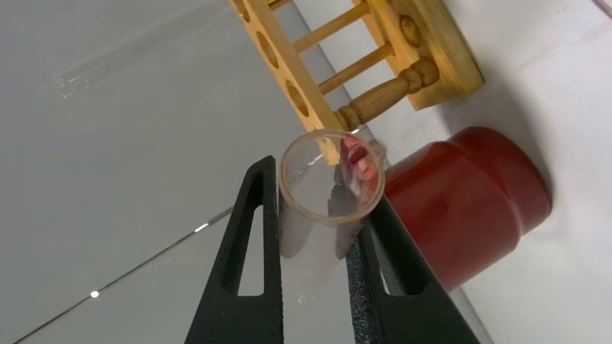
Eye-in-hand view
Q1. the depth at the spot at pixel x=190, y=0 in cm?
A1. 40.6 cm

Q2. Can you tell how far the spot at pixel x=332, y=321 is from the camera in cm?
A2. 44.2 cm

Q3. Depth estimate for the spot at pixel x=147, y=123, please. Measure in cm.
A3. 40.4 cm

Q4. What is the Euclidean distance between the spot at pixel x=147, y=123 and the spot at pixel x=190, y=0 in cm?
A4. 13.2 cm

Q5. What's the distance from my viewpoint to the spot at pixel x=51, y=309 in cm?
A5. 39.5 cm

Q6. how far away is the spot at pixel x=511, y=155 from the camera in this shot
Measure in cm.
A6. 22.5 cm

